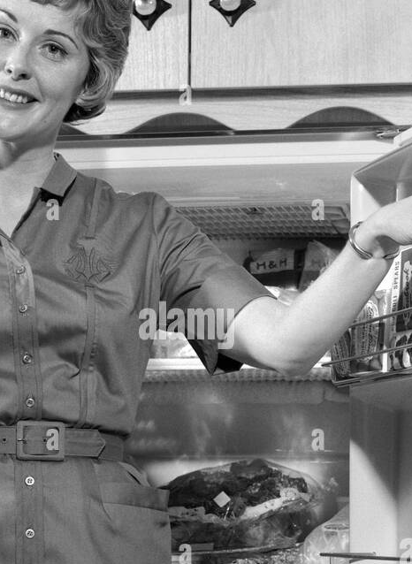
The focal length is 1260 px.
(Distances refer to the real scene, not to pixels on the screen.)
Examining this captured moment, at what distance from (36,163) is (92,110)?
15 centimetres

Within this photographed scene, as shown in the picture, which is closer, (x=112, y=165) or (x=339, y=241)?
(x=112, y=165)

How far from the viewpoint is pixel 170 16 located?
6.73 feet

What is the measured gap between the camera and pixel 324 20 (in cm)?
201

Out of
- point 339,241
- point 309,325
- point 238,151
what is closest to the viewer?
point 309,325

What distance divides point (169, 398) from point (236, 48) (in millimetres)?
778

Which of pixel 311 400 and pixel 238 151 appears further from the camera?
pixel 311 400

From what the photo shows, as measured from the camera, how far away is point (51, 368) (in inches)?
62.6

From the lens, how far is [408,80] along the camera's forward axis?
1.98 metres

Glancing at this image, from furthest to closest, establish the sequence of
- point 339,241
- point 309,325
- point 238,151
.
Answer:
point 339,241, point 238,151, point 309,325

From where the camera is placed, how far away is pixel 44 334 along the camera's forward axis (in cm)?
159

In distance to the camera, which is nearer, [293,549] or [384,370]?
[384,370]

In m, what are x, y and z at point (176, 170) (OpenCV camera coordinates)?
(-0.05, -0.18, 2.03)

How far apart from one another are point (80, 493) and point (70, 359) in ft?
0.57

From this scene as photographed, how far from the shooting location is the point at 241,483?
232 cm

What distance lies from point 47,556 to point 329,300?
0.47 meters

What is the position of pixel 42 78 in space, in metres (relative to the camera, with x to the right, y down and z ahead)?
(-0.22, -0.27, 1.68)

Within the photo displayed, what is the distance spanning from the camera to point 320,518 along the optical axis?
2286mm

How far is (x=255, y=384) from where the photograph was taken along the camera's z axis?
2470 millimetres

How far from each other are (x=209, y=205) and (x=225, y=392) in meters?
0.46

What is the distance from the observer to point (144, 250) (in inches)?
67.9

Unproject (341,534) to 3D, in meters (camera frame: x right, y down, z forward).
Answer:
(0.23, 0.43, 2.14)

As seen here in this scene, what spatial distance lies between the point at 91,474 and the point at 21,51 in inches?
22.2
